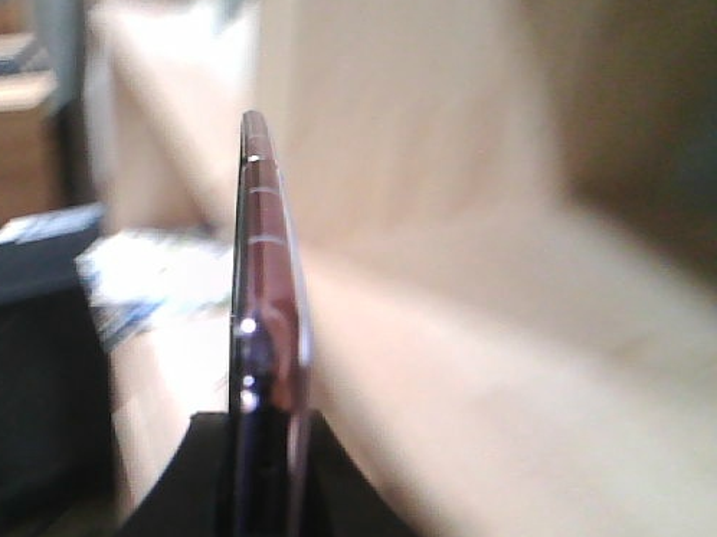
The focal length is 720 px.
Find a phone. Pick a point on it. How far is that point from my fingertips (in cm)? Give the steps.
Where the fingertips would meet: at (263, 470), depth ≈ 12.0 cm
Phone: at (271, 331), depth ≈ 9.0 cm
Ahead = object depth - fingertip depth = 9.0 - 12.0 = -3.0 cm
Right of the fingertips ≈ 0.1 cm
Down from the fingertips ≈ -2.5 cm
Distance = √(ahead² + right² + down²) = √((-3.0)² + 0.1² + (-2.5)²) = 3.9 cm
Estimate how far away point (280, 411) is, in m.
0.086
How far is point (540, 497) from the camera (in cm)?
26.8
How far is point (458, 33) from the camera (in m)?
0.371
